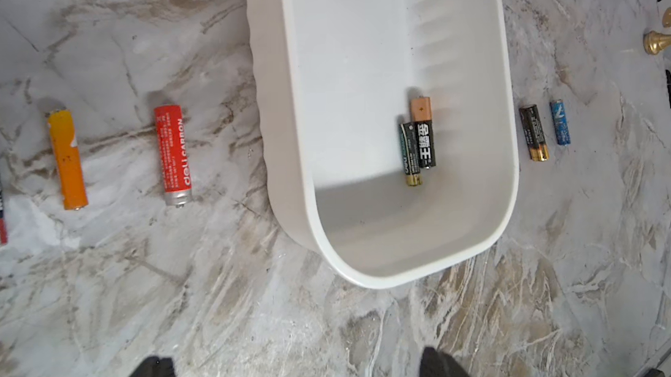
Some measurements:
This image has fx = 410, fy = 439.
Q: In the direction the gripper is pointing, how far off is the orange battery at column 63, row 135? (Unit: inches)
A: Roughly 4.2 in.
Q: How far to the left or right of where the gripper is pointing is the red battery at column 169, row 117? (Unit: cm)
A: Roughly 6.6 cm left.
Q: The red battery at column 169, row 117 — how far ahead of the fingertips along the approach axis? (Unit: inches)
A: 5.1 in or so.
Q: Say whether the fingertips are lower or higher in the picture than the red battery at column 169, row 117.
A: The fingertips are lower in the picture.
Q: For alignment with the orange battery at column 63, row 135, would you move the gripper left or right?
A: Left!
